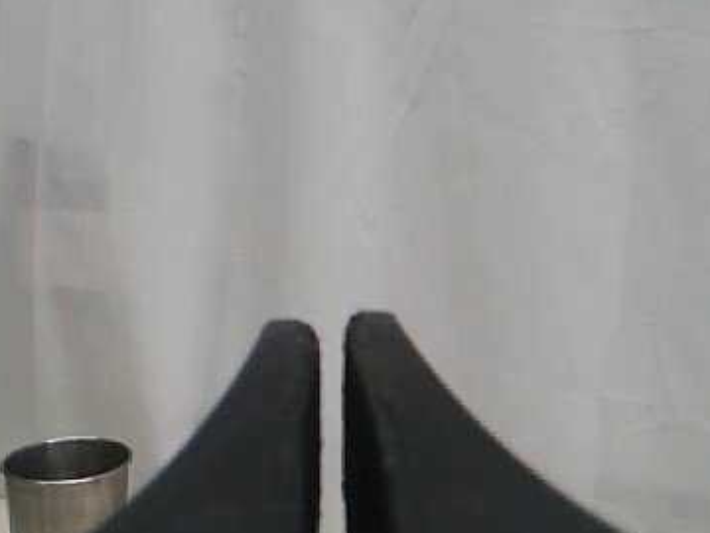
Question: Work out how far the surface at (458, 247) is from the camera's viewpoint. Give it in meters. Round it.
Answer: 0.73 metres

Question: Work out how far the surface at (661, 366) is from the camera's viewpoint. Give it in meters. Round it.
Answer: 0.66 metres

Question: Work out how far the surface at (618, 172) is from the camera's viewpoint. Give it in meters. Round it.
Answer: 0.66 metres

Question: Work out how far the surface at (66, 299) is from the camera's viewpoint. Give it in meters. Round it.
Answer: 0.97 metres

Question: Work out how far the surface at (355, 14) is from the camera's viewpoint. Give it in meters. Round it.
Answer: 0.75 metres

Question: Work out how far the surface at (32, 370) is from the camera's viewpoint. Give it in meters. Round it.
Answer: 1.00 metres

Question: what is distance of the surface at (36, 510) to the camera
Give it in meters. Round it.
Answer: 0.70 metres

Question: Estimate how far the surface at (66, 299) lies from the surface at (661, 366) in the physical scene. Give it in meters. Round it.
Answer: 0.58 metres

